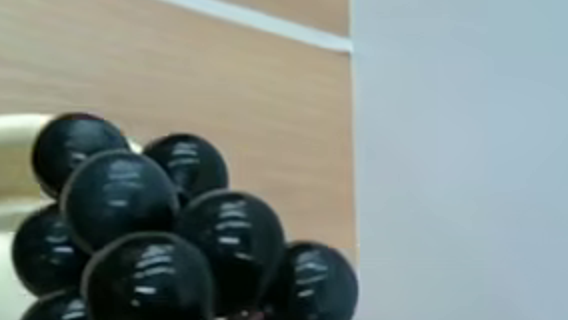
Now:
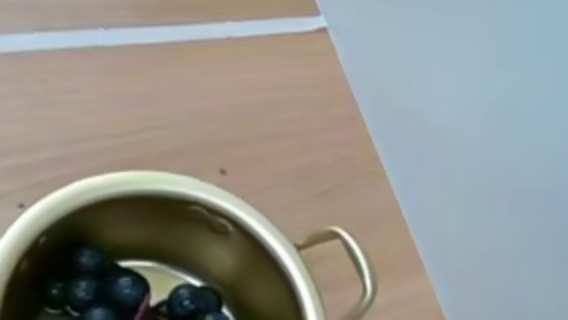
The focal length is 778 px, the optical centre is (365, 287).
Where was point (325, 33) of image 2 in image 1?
[347, 57]
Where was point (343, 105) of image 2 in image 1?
[339, 134]
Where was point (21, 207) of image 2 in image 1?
out of view
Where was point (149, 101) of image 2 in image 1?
[144, 59]
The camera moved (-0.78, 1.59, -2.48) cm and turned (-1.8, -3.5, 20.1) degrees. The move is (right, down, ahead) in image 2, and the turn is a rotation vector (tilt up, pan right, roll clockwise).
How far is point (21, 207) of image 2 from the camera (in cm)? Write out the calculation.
In image 1: out of view, so can't triangulate
Depth ≈ 42.7 cm
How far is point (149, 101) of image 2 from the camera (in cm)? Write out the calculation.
In image 1: (144, 59)
Lens distortion: small
Without the rotation = (144, 59) rotated by (1.8, 3.5, -20.1) degrees = (124, 118)
Shift in x = 124 − 149 = -25 px
Pixels from centre = 124 − 365 = -241 px
Depth = (focal length × move right − pixels from centre × move ahead) ÷ shift = (778 × (-0.78) − (-241) × (-2.48)) ÷ (-25) = (-606.84 − 597.68) ÷ (-25) = -1204.52 ÷ (-25) = 48.2 cm
